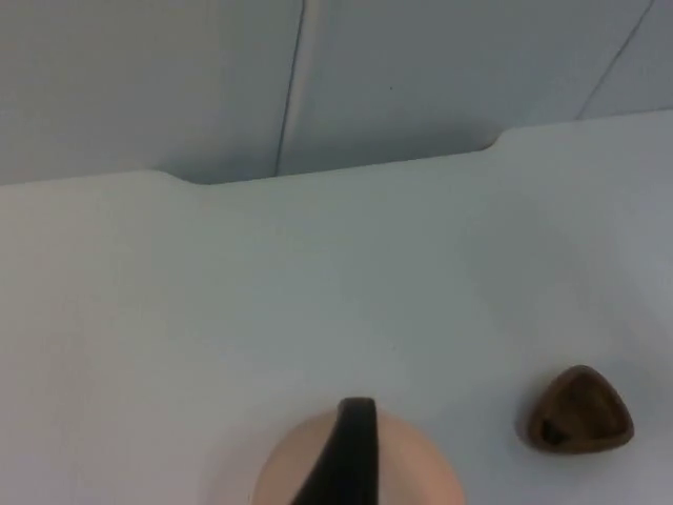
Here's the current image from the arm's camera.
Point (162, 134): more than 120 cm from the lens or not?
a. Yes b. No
b
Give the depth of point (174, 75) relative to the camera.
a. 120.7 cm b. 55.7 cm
b
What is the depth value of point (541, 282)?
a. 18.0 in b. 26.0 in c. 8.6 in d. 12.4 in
b
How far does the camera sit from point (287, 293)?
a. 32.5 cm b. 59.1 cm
b
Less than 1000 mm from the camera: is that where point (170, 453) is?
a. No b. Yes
b
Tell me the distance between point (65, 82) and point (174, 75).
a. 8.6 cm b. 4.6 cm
a
